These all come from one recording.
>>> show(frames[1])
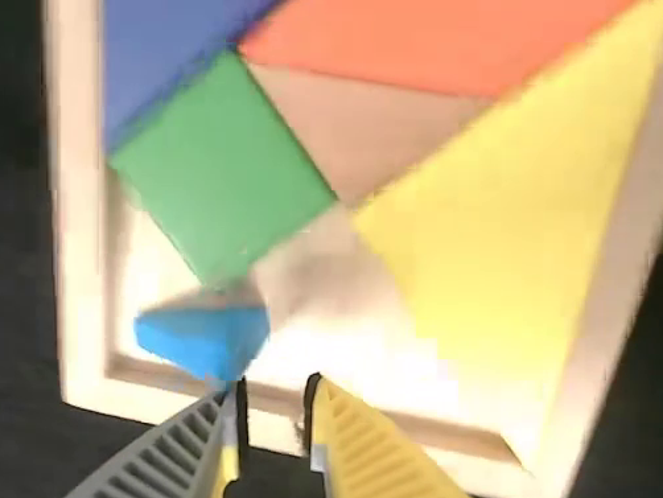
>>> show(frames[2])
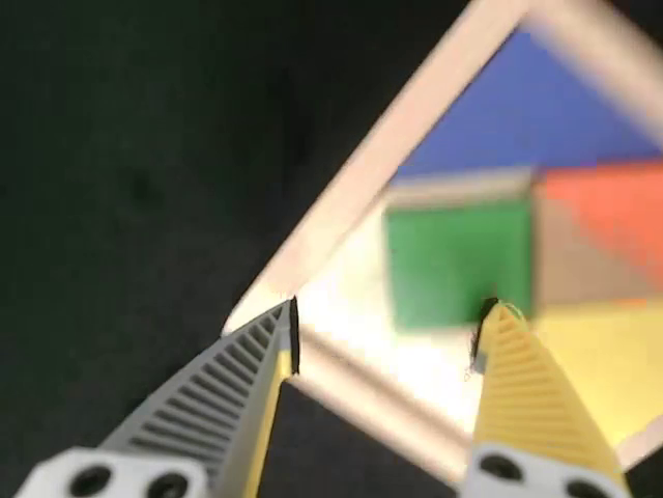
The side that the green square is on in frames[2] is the right.
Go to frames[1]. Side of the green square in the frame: left.
